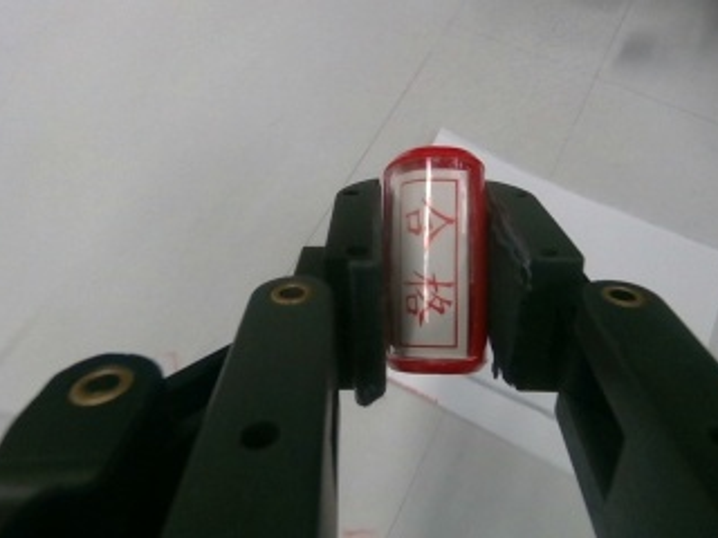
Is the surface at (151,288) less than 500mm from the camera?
Yes
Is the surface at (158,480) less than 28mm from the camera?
No
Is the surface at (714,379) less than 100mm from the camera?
Yes
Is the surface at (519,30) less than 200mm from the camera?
No
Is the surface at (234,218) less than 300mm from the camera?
Yes
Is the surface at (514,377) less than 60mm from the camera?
No
